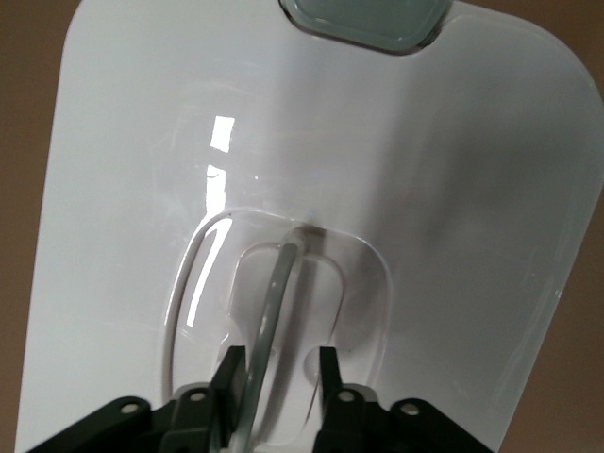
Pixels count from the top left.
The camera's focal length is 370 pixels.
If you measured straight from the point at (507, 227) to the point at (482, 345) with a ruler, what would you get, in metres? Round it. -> My estimate is 0.06 m.
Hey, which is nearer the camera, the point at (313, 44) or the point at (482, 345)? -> The nearer one is the point at (313, 44).
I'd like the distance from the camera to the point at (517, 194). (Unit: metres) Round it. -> It's 0.16 m away.
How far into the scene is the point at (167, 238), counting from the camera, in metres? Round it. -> Close to 0.18 m.
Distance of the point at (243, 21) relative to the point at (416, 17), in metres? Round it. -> Around 0.07 m, point to point.
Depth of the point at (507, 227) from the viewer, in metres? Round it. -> The camera is 0.17 m from the point at (507, 227).
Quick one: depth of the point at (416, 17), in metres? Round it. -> Its depth is about 0.15 m.
